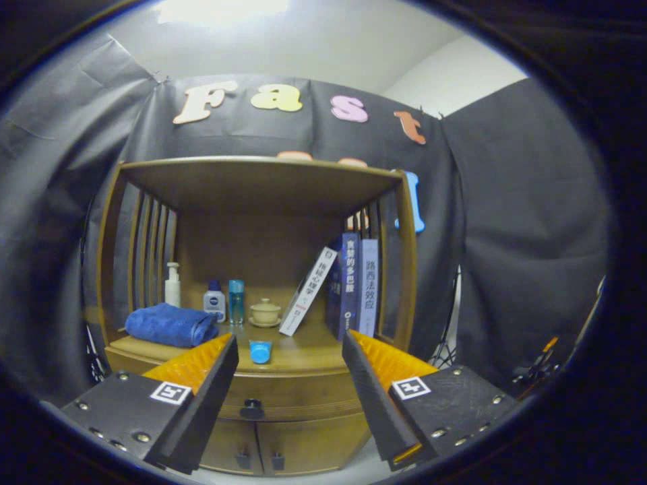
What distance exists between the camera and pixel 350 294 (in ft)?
1.500

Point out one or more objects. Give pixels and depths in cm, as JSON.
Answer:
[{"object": "small blue tube", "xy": [259, 351], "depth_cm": 30.5}, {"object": "wooden cabinet", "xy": [258, 282], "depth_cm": 62.5}, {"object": "flat wooden top shelf", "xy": [258, 178], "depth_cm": 41.6}, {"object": "white pump bottle", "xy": [173, 285], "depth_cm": 47.0}, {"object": "drawer", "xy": [286, 397], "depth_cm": 26.5}, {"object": "white book", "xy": [308, 291], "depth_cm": 48.9}]

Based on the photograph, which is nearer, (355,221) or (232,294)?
(232,294)

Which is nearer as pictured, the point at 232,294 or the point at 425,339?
the point at 232,294

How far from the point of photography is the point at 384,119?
3.087 ft

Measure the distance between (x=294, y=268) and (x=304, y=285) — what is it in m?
0.162

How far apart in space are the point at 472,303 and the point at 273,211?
106.1 centimetres

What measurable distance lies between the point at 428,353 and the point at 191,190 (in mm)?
1270

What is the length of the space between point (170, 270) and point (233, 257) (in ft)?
0.638

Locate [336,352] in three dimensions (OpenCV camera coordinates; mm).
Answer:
(33, 241, 376)

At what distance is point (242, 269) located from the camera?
618 millimetres

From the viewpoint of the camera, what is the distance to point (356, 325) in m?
0.435

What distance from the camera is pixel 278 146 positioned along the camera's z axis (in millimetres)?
727

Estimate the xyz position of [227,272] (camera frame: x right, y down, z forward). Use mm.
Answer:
(-282, 101, 604)

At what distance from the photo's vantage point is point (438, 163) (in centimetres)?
103.5

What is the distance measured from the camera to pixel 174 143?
0.607 metres

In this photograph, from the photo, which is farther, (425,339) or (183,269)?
(425,339)

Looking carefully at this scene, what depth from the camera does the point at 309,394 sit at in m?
0.277
